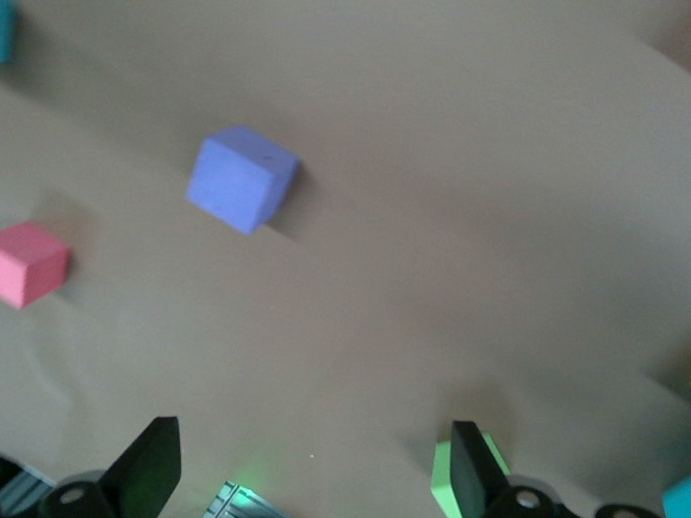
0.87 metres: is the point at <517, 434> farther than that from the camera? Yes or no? No.
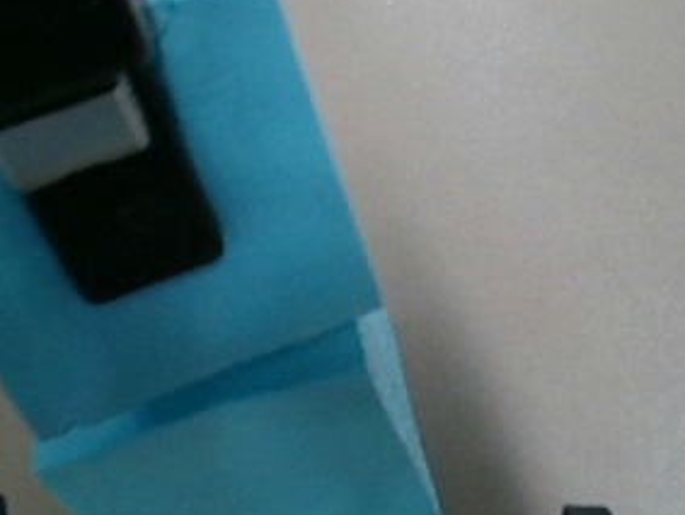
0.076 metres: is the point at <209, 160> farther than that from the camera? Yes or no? Yes.
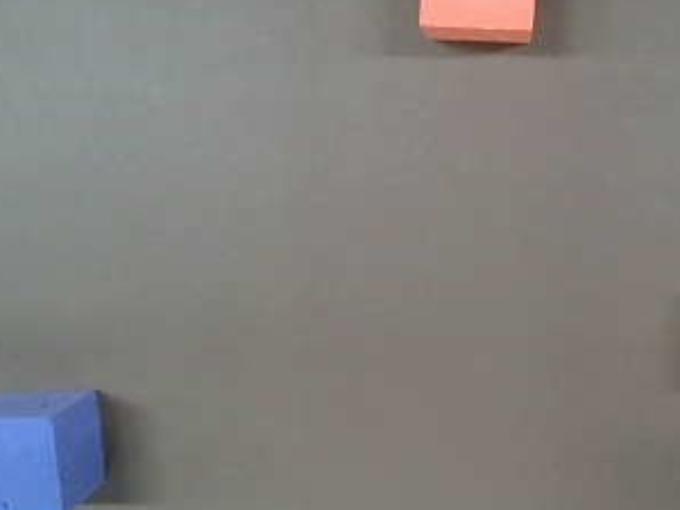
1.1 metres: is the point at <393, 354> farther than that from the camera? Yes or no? No.
